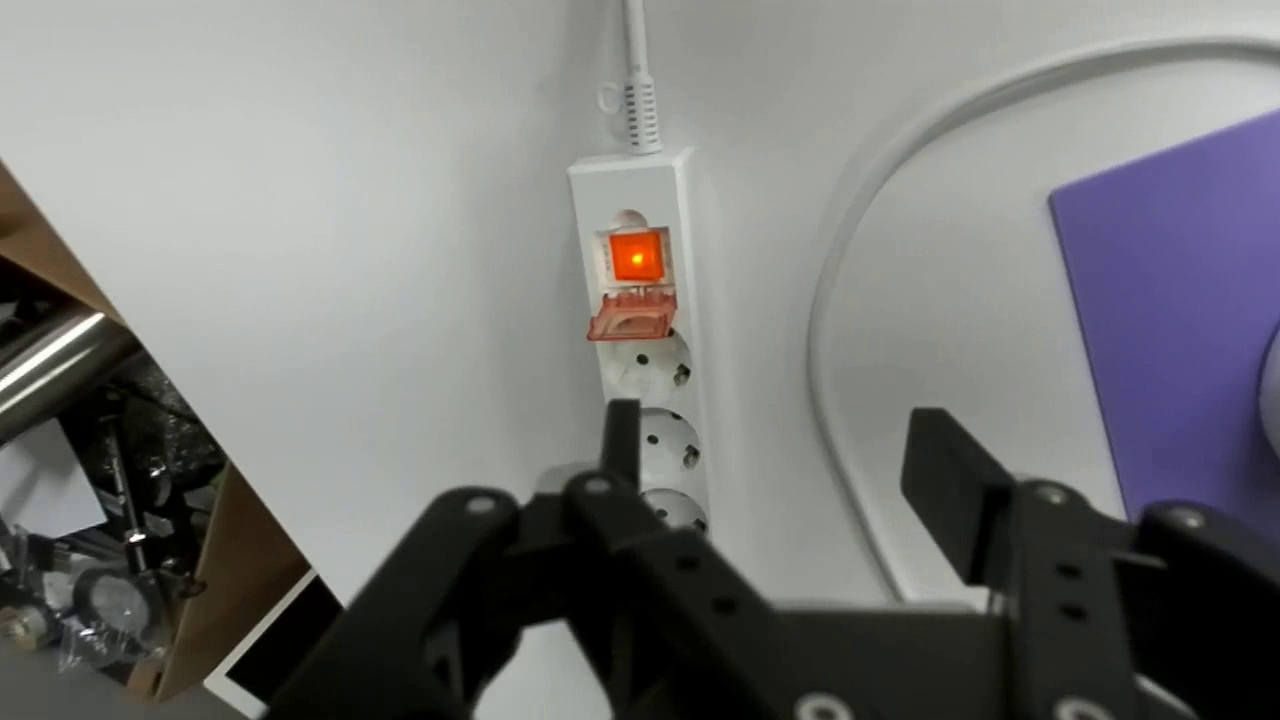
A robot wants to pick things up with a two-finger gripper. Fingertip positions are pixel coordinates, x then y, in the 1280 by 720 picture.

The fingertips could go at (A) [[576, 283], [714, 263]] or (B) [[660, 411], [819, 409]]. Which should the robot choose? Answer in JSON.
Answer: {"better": "A", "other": "off_balance"}

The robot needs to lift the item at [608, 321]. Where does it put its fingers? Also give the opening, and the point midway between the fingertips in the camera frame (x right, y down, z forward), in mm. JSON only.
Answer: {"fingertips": [[582, 346], [726, 340]], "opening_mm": 67, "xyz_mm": [4, -9, 332]}

